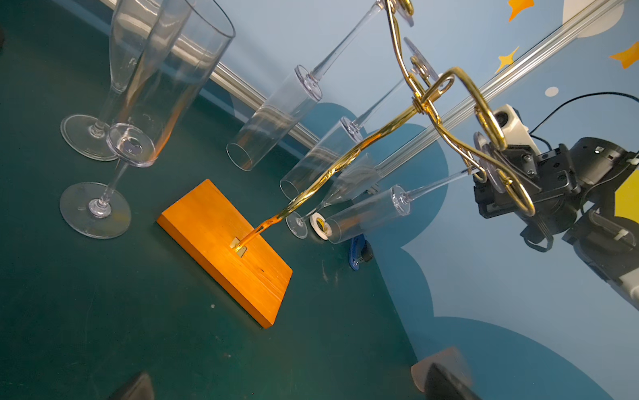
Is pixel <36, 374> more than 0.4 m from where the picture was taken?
no
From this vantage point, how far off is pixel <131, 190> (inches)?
Estimated at 12.7 in.
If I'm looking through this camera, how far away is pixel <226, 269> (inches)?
That's 13.8 in.
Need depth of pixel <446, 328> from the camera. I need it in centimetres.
I'd say 77.0 cm.
